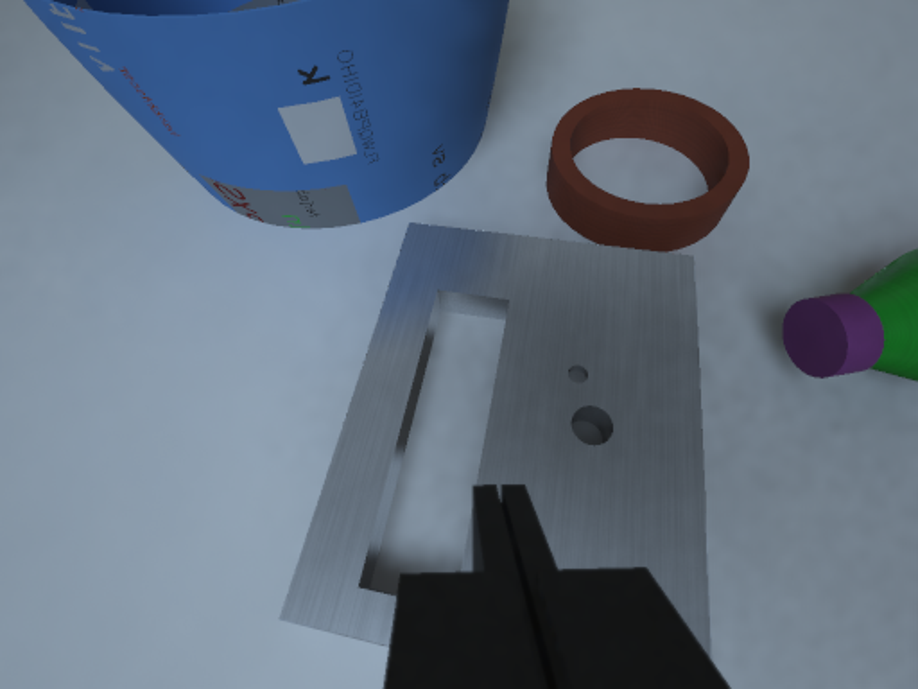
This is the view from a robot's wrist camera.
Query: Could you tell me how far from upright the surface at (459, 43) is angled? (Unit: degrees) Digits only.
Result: 8
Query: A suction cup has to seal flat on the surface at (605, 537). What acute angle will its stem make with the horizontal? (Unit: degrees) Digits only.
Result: 90
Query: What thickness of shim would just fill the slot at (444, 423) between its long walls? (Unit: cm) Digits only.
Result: 3
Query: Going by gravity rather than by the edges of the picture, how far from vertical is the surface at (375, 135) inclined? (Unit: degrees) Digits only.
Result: 9
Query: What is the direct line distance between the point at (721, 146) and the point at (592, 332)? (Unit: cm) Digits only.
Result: 13
